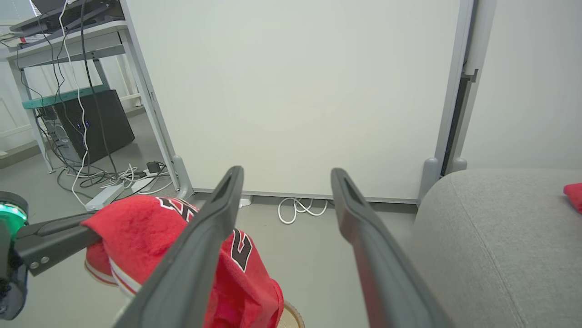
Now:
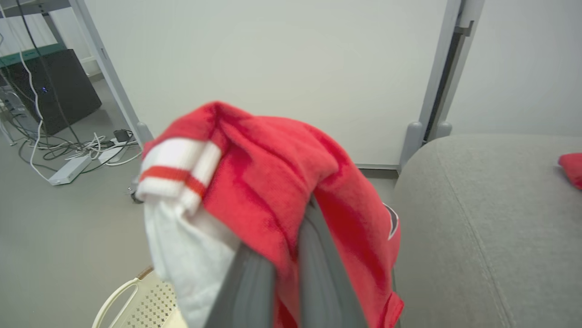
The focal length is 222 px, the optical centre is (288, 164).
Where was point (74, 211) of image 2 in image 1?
hidden
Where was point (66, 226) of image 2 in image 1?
hidden
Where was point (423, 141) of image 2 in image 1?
[440, 176]
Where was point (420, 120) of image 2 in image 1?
[436, 156]
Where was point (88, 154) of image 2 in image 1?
[121, 183]
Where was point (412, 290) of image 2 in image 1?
hidden
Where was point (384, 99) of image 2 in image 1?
[400, 137]
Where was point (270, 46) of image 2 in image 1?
[297, 92]
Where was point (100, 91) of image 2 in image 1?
[134, 126]
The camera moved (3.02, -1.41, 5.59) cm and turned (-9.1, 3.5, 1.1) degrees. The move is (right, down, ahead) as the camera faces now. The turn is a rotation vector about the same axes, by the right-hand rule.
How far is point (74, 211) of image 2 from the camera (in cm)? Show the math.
In image 1: hidden, so can't triangulate
Estimated depth ≈ 83.2 cm
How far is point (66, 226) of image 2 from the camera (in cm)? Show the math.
In image 1: hidden, so can't triangulate
Estimated depth ≈ 77.2 cm
